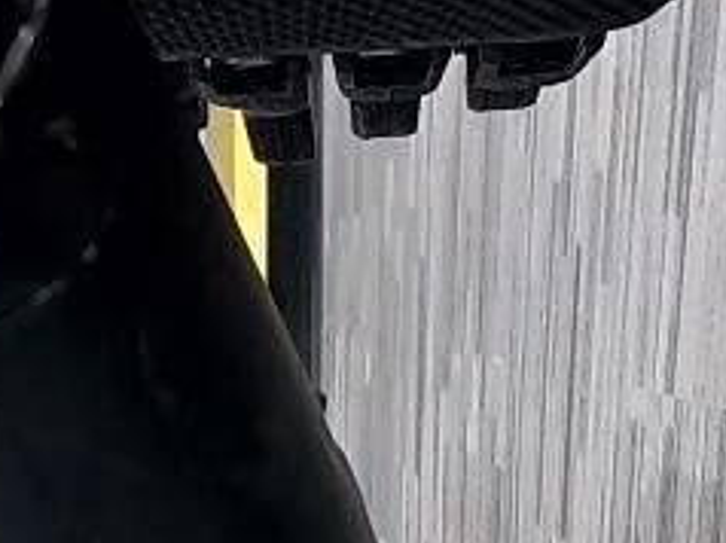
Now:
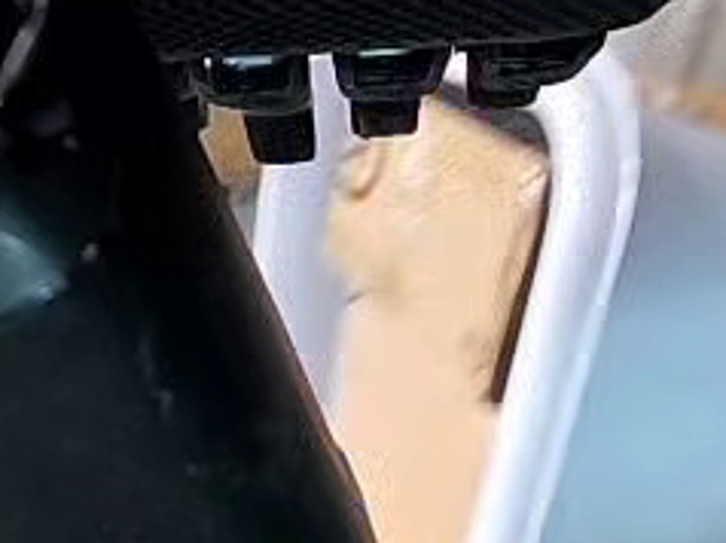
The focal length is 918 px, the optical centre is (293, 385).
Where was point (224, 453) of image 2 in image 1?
on the gripper
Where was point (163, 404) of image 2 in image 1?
on the gripper
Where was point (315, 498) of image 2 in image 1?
on the gripper
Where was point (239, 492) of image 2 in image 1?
on the gripper
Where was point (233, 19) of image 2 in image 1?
on the gripper
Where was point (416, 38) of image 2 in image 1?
on the gripper
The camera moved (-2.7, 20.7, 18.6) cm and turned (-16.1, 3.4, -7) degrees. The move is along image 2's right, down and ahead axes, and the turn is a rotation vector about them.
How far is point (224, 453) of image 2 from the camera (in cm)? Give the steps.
Same point in image 1: it moves with the camera, so can't triangulate
Depth ~ 7.2 cm
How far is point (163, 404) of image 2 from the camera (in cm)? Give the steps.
Same point in image 1: it moves with the camera, so can't triangulate
Depth ~ 6.8 cm
